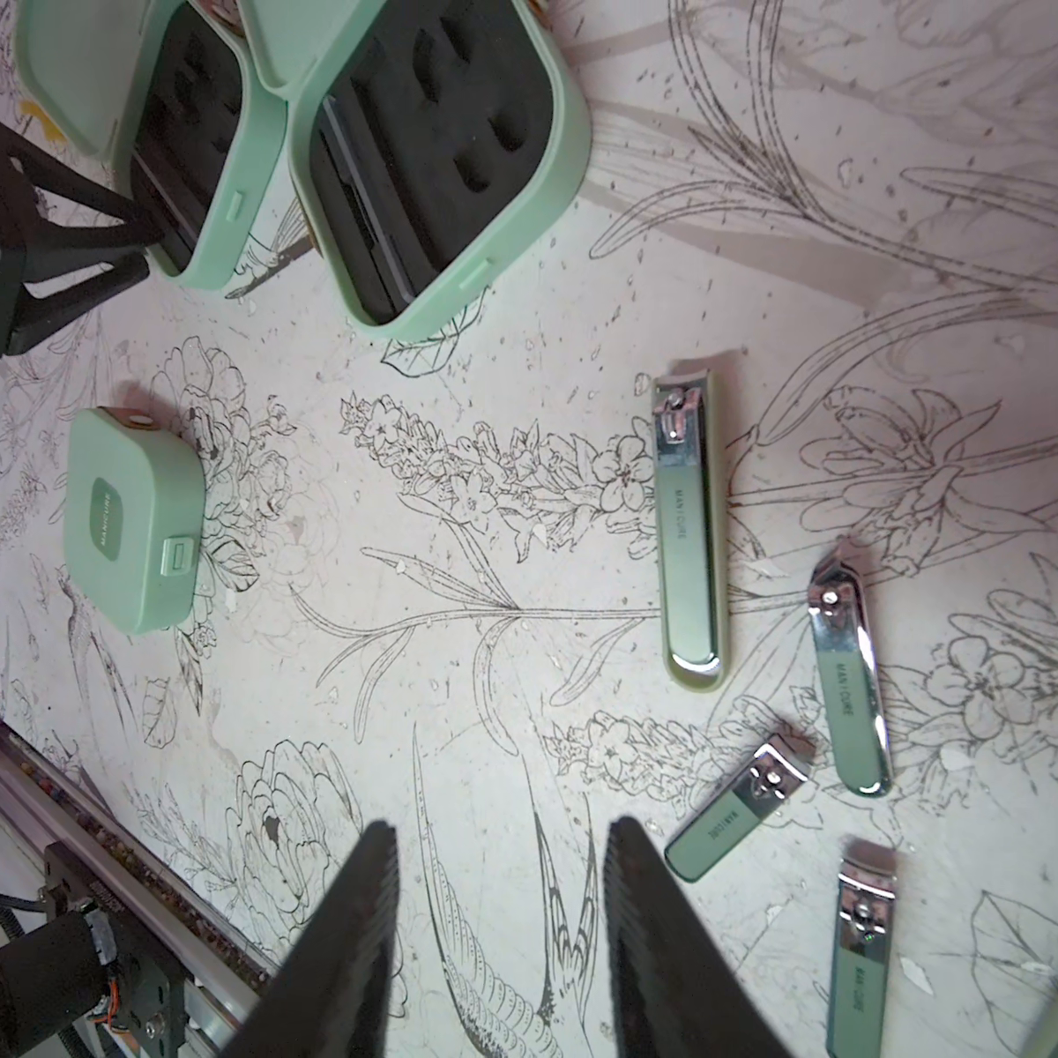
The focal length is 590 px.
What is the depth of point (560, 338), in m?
0.20
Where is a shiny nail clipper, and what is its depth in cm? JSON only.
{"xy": [686, 453], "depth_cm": 16.4}
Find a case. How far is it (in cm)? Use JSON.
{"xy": [134, 71], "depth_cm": 30.6}
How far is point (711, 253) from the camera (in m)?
0.17
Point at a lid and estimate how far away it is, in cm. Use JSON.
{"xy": [75, 38], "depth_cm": 33.3}
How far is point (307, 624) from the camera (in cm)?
28.6
